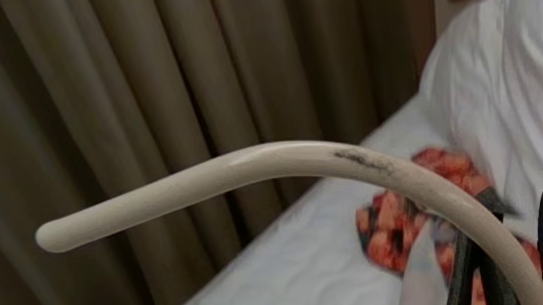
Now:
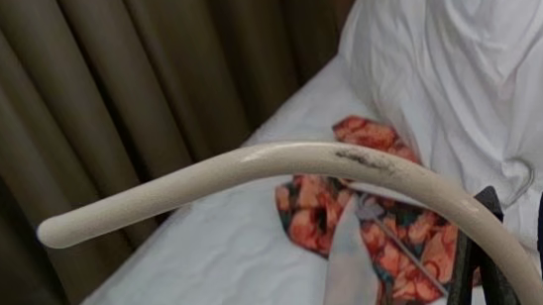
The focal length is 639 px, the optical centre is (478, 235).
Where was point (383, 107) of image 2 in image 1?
[460, 138]
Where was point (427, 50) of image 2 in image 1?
[503, 82]
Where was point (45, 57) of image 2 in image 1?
[156, 96]
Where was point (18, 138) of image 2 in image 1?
[128, 168]
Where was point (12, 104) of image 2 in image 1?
[126, 137]
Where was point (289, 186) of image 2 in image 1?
[369, 209]
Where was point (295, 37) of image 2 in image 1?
[378, 83]
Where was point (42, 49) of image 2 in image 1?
[154, 88]
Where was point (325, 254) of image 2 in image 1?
[400, 272]
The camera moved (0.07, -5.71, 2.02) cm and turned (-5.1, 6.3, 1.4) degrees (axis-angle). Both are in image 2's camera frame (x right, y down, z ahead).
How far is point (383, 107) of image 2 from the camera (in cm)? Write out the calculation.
In image 1: (460, 138)
Lens distortion: small
Without the rotation = (460, 138) rotated by (5.1, -6.3, -1.4) degrees = (385, 79)
Shift in y = 79 - 107 = -28 px
Pixels from centre = 79 - 235 = -156 px
Depth = (focal length · move down - pixels from centre · move ahead) / shift = (639 · (-5.71) - (-156) · 2.02) / (-28) = (-3648.69 - (-315.12)) / (-28) = -3333.57 / (-28) = 119.1 cm
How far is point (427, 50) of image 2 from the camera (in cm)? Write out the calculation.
In image 1: (503, 82)
Lens distortion: small
Without the rotation = (503, 82) rotated by (5.1, -6.3, -1.4) degrees = (428, 20)
Shift in y = 20 - 50 = -30 px
Pixels from centre = 20 - 235 = -215 px
Depth = (focal length · move down - pixels from centre · move ahead) / shift = (639 · (-5.71) - (-215) · 2.02) / (-30) = (-3648.69 - (-434.3)) / (-30) = -3214.39 / (-30) = 107.1 cm
